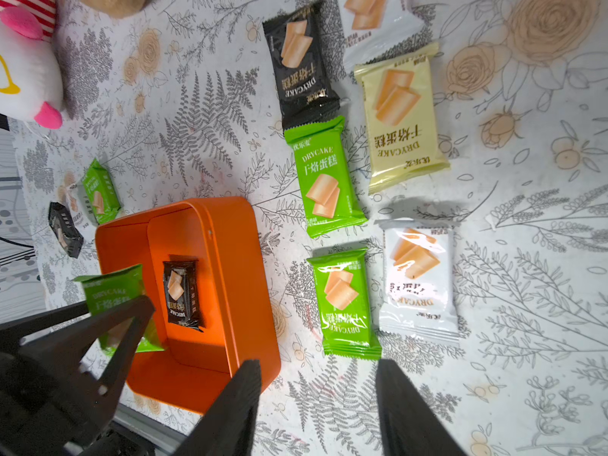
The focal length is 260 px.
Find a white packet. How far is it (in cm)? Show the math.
Position in the image: (376, 29)
Opposite edges: (344, 36), (420, 30)
Size in the image = √((420 − 344)² + (36 − 30)²) = 76 px
Real size ≈ 4.8 cm
Distance = focal length × real size ÷ size in the image = 260 × 4.8 ÷ 76 = 16.4 cm
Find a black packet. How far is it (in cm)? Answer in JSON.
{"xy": [307, 97], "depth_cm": 19.3}
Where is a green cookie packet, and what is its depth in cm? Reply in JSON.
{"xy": [110, 288], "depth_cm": 21.0}
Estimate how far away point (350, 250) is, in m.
0.21
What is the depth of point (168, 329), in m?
0.34
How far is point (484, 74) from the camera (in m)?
0.15
